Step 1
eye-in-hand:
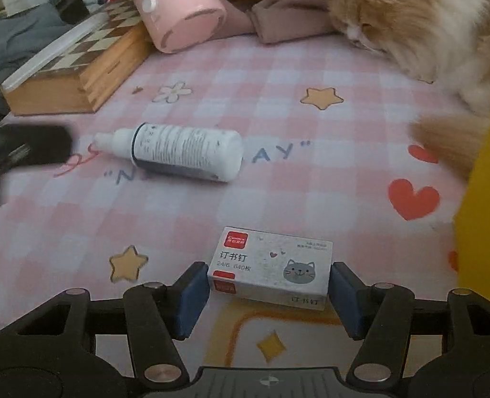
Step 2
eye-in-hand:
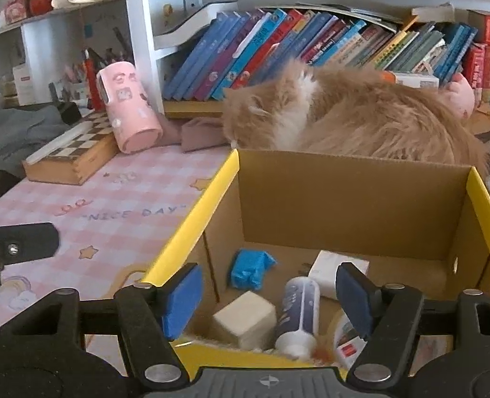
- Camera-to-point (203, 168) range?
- 58 centimetres.
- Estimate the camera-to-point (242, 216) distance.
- 39 centimetres.
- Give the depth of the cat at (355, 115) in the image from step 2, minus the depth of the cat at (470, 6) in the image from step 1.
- 21 centimetres.
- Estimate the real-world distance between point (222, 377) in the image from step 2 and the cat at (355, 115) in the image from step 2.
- 43 centimetres.
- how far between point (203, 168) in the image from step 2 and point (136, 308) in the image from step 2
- 50 centimetres.
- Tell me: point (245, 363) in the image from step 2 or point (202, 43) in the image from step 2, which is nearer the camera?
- Point (245, 363) in the image from step 2.
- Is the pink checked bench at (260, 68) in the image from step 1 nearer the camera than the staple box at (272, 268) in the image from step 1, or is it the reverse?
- The staple box.
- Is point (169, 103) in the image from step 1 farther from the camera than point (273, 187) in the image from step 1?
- Yes.
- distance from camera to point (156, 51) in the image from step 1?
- 40 centimetres.
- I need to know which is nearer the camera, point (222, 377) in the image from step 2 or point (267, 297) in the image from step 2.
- Point (222, 377) in the image from step 2.
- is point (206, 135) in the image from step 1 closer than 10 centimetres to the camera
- No.
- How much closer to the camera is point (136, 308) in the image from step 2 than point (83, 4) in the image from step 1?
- 43 centimetres.
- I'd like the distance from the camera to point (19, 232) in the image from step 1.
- 23 centimetres.
